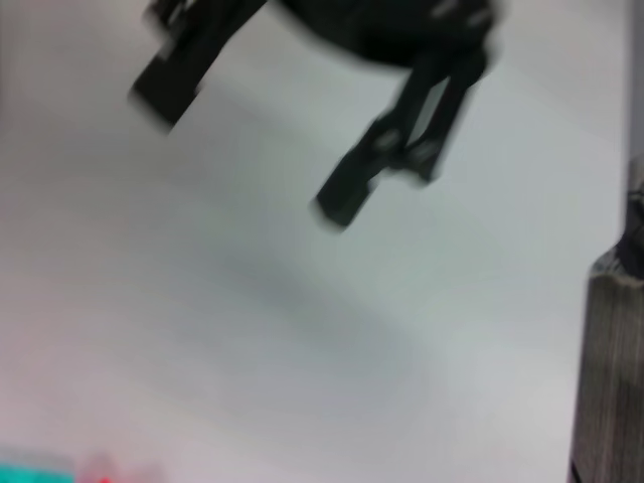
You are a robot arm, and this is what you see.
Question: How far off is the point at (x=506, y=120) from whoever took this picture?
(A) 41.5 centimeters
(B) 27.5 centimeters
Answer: A

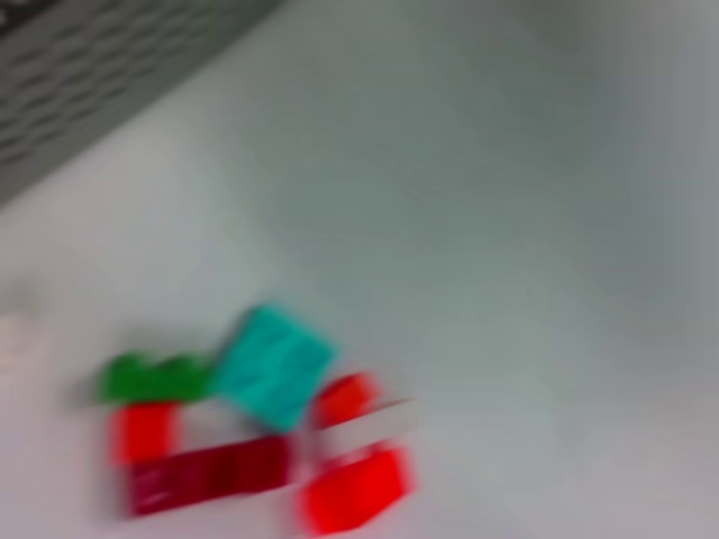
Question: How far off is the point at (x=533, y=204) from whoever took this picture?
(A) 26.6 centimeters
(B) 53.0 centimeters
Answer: A

